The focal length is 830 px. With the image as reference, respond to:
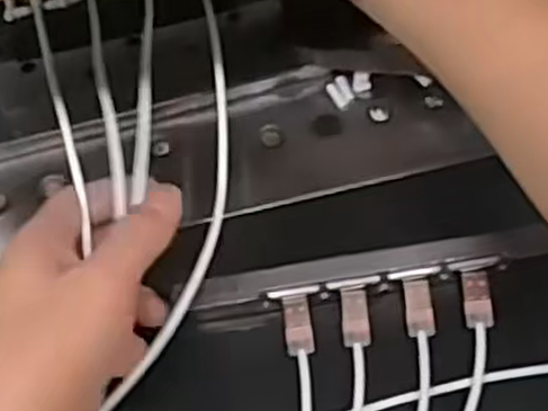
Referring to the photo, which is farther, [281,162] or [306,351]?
[281,162]

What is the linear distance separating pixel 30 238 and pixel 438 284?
0.605 feet

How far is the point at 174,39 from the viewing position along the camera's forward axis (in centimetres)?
44.8

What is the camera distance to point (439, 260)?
39.0 cm

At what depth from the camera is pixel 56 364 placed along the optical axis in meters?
0.287

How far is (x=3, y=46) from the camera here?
0.433m

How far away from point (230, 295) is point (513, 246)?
137mm

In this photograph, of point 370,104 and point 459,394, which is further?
point 370,104

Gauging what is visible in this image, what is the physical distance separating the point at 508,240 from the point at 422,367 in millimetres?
76

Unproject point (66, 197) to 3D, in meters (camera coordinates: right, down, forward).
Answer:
(-0.090, -0.003, 0.366)

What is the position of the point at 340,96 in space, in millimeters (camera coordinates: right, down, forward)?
(36, -59, 453)

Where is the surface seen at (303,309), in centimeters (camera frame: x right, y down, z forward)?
(1.4, 4.9, 39.0)

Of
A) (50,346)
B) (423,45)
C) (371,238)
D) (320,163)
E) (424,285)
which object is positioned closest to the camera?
(50,346)

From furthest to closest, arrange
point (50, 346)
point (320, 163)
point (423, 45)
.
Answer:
point (320, 163) → point (423, 45) → point (50, 346)

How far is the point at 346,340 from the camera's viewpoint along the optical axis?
38.0 cm

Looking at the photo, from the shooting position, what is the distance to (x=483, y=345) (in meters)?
0.371

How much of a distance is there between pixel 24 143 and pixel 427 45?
0.229 meters

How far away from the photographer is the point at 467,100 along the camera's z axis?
343mm

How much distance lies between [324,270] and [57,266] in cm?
13.2

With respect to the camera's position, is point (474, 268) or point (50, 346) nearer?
point (50, 346)

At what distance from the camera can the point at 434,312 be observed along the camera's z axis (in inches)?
15.02

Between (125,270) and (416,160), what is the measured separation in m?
0.192

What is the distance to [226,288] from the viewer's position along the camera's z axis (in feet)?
1.273
